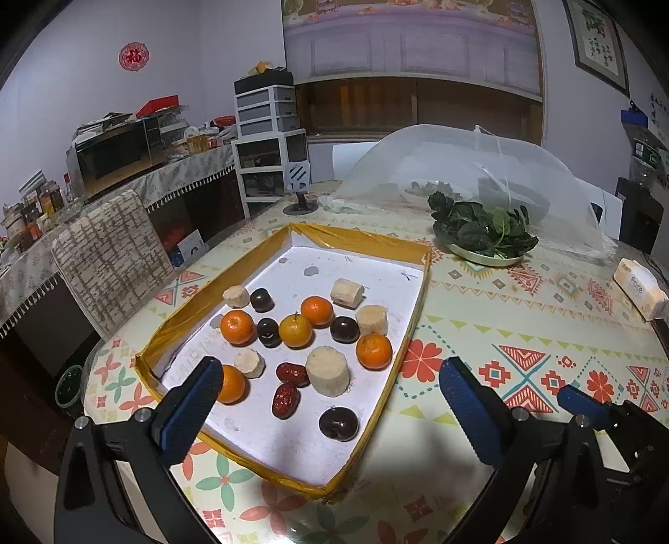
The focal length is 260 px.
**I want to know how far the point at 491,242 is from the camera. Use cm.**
Roughly 34.7cm.

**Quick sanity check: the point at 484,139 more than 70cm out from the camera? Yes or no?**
No.

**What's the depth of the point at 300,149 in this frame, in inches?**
Roughly 55.9in.

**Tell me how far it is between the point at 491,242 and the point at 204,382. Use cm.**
Roughly 41.2cm.

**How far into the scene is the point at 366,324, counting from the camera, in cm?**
Roughly 24.3cm.

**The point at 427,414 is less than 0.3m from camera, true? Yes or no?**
Yes.

